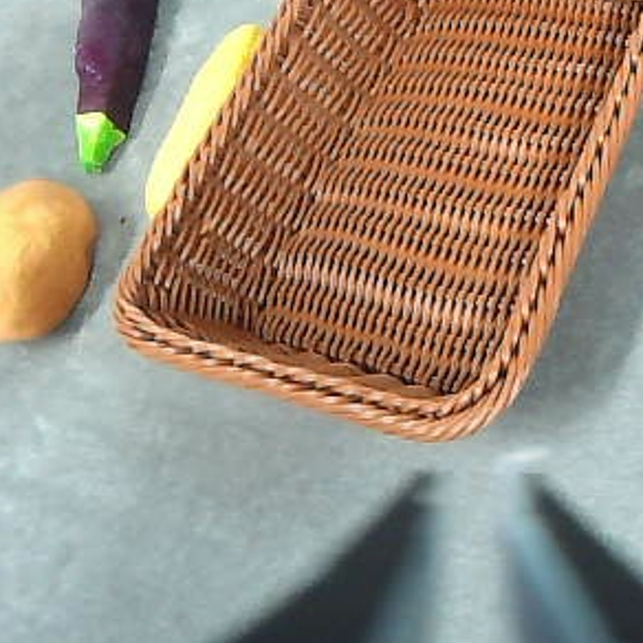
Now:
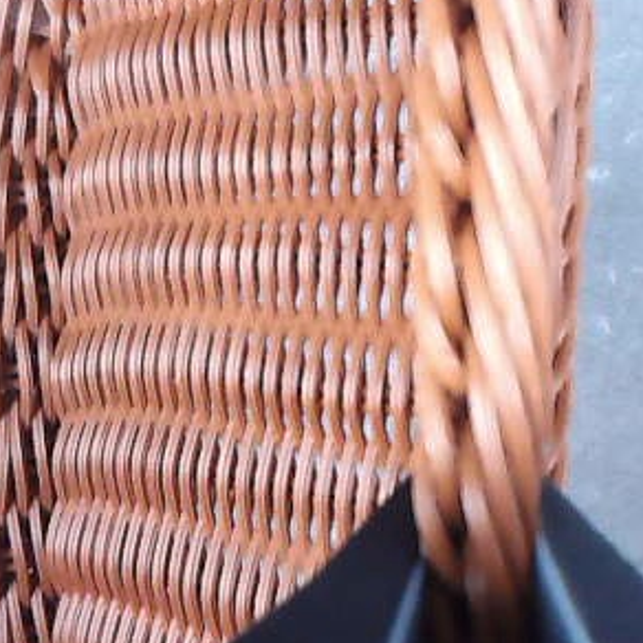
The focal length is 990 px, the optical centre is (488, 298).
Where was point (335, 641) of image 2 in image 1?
on the gripper
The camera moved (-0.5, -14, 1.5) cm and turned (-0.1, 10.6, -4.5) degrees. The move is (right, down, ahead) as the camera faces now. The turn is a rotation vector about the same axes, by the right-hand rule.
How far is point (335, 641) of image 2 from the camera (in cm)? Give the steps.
In image 1: it moves with the camera, so can't triangulate
Depth by eye ≈ 8.5 cm
